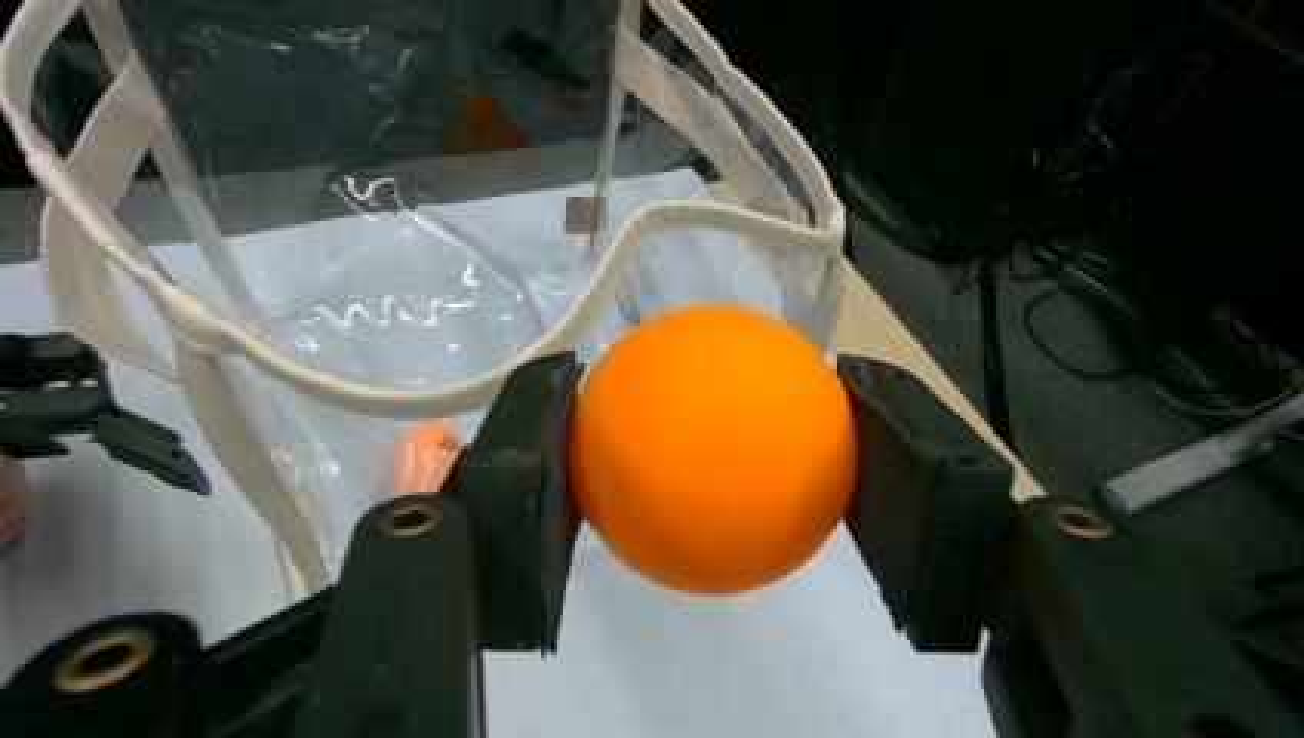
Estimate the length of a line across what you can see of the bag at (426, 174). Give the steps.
Actual span ≈ 23.7 cm
Endpoints: (83, 339), (710, 39)
Span in the image = √((710 − 83)² + (339 − 39)²) = 695 px
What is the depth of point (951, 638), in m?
0.076
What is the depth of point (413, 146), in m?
0.390
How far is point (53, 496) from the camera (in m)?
0.314
